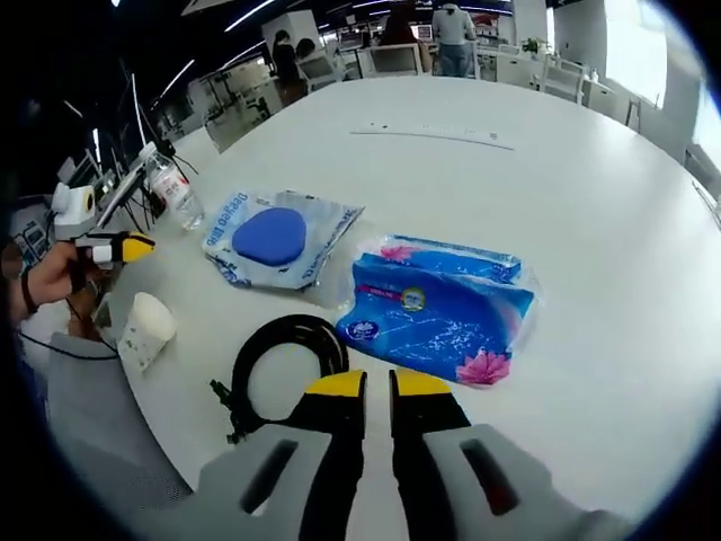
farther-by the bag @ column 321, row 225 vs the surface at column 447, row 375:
10 cm
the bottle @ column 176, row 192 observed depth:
27 cm
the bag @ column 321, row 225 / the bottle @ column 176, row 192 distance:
27 cm
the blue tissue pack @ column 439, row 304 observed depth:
17 cm
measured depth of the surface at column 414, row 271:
16 cm
